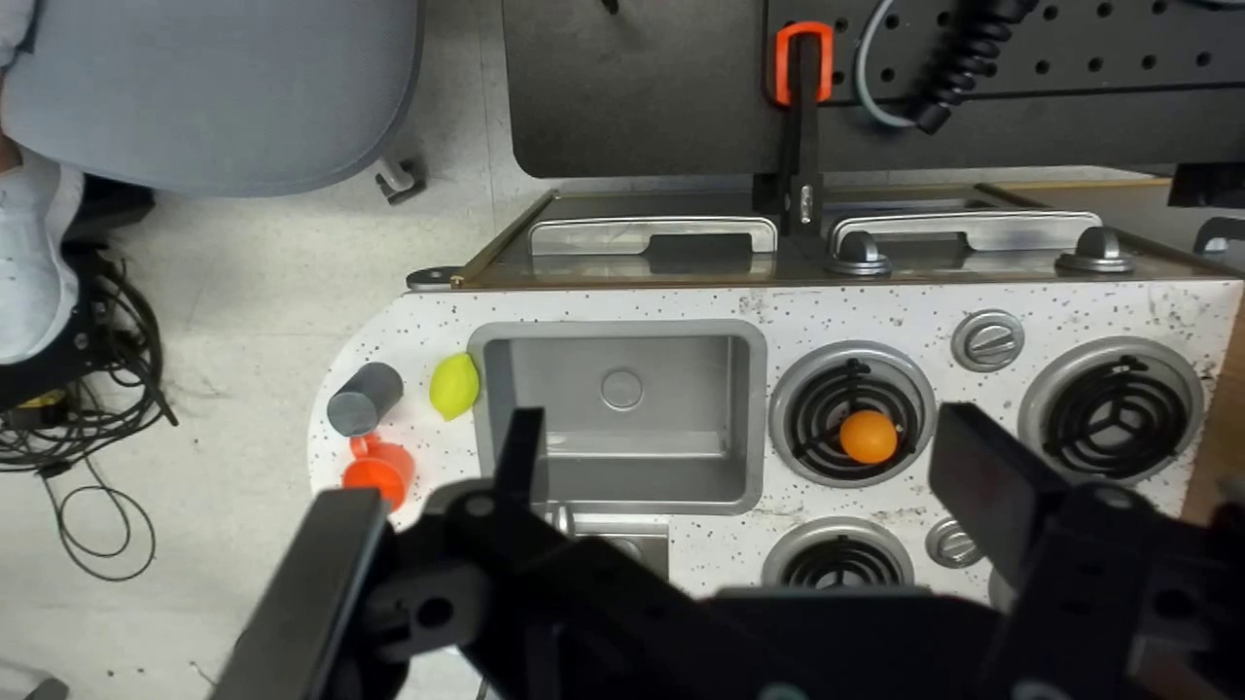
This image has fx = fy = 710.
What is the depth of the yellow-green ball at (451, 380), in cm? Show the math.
Real span ≈ 4.7 cm
Edges: (443, 359), (464, 412)
Span in the image = √((464 - 443)² + (412 - 359)²) = 57 px
Distance = focal length × real span / span in the image = 710 × 4.7 / 57 = 58.5 cm
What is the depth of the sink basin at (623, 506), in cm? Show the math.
Real span ≈ 25.3 cm
Edges: (474, 417), (765, 417)
Span in the image = 765 - 474 = 291 px
Distance = focal length × real span / span in the image = 710 × 25.3 / 291 = 61.7 cm
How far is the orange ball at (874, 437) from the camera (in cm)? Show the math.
Real span ≈ 4.7 cm
Edges: (839, 437), (898, 437)
Span in the image = 898 - 839 = 59 px
Distance = focal length × real span / span in the image = 710 × 4.7 / 59 = 56.6 cm
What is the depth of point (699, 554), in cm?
65.9
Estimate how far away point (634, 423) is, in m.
0.693
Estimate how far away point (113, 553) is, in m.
1.457
